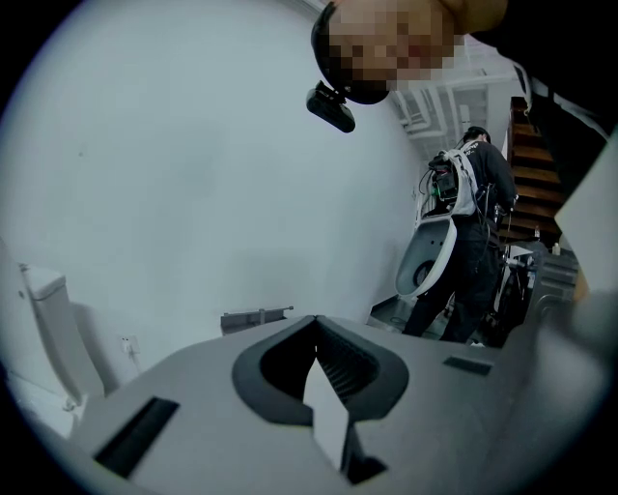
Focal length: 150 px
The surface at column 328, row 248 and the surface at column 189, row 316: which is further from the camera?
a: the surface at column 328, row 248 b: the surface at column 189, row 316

a

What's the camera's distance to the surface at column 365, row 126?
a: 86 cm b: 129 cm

a

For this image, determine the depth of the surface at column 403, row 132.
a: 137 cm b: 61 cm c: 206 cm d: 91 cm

a

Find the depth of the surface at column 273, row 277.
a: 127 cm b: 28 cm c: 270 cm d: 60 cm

d

